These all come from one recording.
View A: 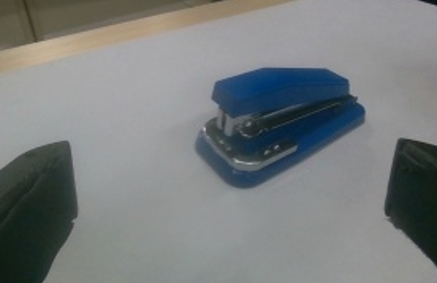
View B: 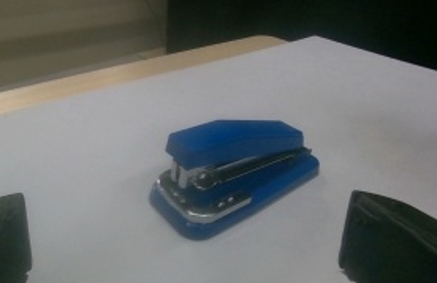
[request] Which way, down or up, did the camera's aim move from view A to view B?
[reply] up
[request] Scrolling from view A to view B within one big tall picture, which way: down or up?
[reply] up
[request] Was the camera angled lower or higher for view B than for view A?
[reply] higher
